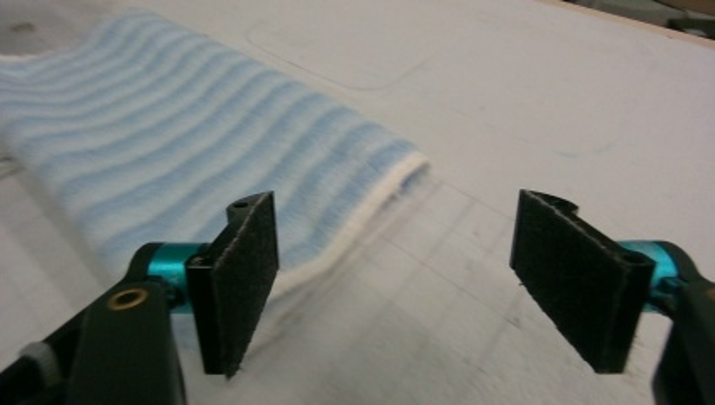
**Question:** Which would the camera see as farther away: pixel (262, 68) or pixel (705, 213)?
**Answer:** Pixel (262, 68)

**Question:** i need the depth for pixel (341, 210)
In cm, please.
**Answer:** About 18 cm

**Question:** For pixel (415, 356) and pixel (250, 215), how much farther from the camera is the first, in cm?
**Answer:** About 5 cm

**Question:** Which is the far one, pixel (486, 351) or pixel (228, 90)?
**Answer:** Pixel (228, 90)

